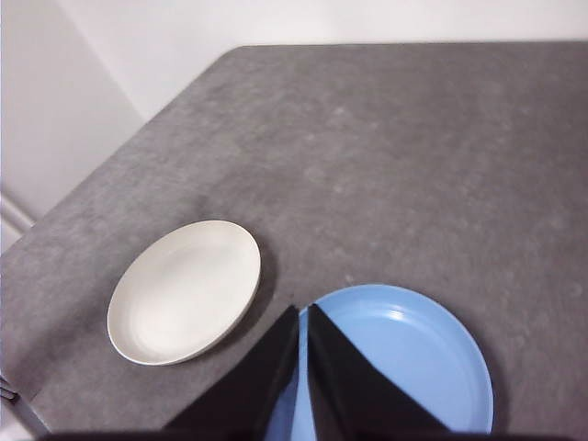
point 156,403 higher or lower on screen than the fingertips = lower
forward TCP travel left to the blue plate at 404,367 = 194 mm
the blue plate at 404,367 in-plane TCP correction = right 92 mm and down 186 mm
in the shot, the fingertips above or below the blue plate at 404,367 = above
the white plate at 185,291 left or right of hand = left
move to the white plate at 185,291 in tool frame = left 145 mm, down 200 mm and forward 347 mm
